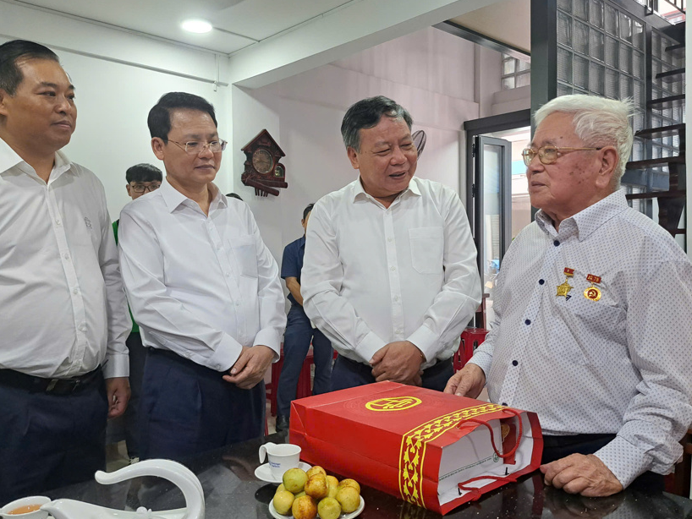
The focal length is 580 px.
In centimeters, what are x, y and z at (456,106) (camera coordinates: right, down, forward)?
(135, -188, 704)

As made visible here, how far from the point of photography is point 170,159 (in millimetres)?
2081

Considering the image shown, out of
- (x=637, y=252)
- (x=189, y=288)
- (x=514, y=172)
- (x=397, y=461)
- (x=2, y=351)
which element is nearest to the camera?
(x=397, y=461)

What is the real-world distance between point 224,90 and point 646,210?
3.40m

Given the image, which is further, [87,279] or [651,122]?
[651,122]

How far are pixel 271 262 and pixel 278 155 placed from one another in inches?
114

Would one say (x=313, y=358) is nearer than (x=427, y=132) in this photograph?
Yes

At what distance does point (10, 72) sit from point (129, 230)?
0.62 m

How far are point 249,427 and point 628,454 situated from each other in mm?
1244

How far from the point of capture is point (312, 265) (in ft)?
6.97

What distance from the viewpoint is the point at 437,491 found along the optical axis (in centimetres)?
99

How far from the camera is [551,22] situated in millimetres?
3534

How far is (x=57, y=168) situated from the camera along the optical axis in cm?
192

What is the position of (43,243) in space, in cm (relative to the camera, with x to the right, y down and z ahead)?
(-96, -5, 182)

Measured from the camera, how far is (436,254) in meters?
2.09

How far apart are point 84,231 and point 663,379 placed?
1.75 meters

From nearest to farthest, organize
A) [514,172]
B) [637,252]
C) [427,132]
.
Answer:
[637,252]
[427,132]
[514,172]

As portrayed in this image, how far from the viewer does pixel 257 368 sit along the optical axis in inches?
76.2

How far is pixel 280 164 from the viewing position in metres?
5.11

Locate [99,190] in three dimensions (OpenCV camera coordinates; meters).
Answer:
(-0.91, -0.25, 2.10)

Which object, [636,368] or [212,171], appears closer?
[636,368]

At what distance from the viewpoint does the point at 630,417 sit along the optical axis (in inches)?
48.7

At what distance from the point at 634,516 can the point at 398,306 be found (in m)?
1.09
